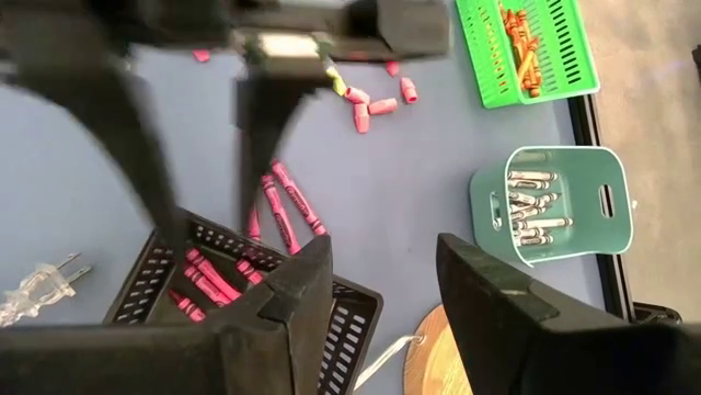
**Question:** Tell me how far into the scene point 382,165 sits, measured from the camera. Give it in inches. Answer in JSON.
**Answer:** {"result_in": 12.7}

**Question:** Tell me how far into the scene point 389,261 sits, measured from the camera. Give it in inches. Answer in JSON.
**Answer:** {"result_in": 12.3}

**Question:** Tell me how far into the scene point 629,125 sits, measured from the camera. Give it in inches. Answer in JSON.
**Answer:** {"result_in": 68.1}

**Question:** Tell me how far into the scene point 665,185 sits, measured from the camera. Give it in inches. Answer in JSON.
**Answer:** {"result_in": 70.1}

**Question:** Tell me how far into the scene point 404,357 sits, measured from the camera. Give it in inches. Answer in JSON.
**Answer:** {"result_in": 12.0}

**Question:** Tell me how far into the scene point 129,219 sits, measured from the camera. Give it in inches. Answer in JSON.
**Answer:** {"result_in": 9.7}

